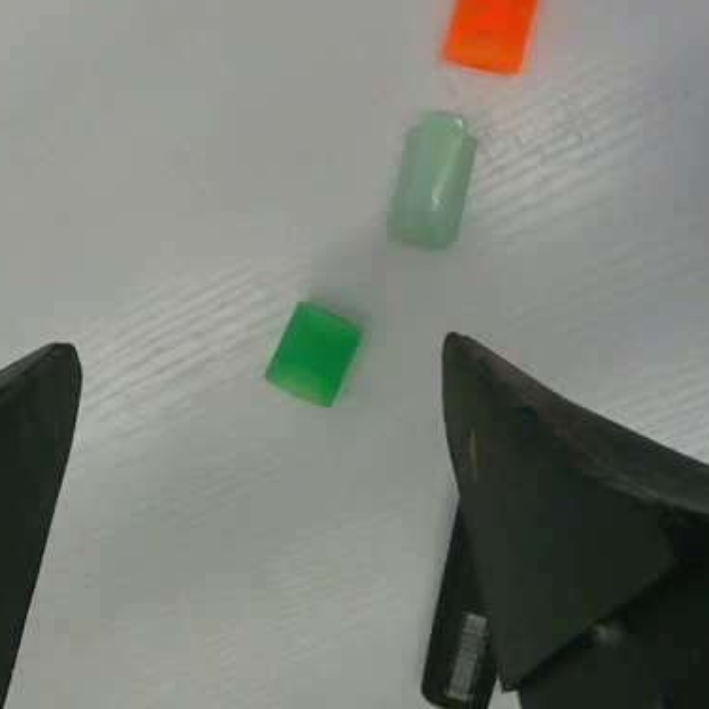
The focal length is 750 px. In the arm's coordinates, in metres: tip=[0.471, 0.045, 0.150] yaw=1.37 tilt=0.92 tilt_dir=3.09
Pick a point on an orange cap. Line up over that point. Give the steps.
Orange cap: at (496, 0)
Going straight down, the gripper lands at: (333, 326)
Gap right in the picture ≈ 0.057 m
Gap up in the picture ≈ 0.108 m
Picture right, in the arm's axes = (cos(yaw), sin(yaw)) = (cos(1.37), sin(1.37)) = (0.199, 0.980)
Picture up, in the arm's axes = (-sin(yaw), cos(yaw)) = (-0.980, 0.199)
Move = gap right × picture right + gap up × picture up = 0.057 × (0.199, 0.980) + 0.108 × (-0.980, 0.199) = (-0.094, 0.077) m
Target = tip + move = (0.471, 0.045) + (-0.094, 0.077) = (0.377, 0.122) m
Distance to move = √((-0.094)² + 0.077²) = 0.122 m
Already lined up (within 0.02 m)? 0.122 ≥ 0.02, so no
